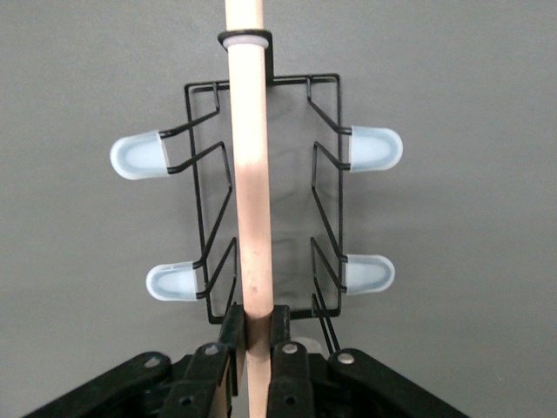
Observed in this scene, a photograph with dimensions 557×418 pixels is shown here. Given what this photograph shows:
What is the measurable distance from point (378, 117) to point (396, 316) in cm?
20.0

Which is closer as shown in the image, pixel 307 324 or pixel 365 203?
pixel 365 203

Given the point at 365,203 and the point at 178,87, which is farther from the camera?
the point at 365,203

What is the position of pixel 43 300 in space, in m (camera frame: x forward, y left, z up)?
(0.336, 0.238, -0.088)

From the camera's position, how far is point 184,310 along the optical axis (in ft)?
1.115

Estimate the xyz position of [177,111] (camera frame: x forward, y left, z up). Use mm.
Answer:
(296, 91, 89)

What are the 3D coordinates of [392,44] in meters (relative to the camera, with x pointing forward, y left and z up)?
(0.285, -0.094, 0.143)

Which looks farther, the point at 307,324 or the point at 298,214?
the point at 307,324

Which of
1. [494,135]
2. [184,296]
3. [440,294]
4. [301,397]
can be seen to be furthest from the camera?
[440,294]

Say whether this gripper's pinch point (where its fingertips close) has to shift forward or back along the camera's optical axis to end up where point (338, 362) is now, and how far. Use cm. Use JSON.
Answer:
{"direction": "back", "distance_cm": 5.5}

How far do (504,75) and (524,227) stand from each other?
14.5 centimetres

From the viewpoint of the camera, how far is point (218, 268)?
31.9cm

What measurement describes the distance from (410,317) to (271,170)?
0.209 metres

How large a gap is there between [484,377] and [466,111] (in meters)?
0.286

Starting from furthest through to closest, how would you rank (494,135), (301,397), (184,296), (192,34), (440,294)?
(440,294) → (494,135) → (192,34) → (184,296) → (301,397)

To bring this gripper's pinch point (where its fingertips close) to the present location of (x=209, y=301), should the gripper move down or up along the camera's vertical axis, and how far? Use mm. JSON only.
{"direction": "down", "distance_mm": 25}

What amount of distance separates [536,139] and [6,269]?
1.700 ft

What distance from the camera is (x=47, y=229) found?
0.318 metres

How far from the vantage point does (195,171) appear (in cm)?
30.6

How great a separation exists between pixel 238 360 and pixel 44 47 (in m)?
0.306

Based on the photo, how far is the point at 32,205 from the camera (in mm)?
313

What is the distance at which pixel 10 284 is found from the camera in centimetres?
33.1

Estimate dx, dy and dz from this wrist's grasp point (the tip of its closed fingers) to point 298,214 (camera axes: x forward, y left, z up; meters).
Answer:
(0.155, -0.026, 0.060)

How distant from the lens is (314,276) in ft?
1.088

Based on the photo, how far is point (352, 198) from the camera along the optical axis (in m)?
0.317

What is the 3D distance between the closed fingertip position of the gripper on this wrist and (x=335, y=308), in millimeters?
192

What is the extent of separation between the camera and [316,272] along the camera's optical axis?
332 millimetres
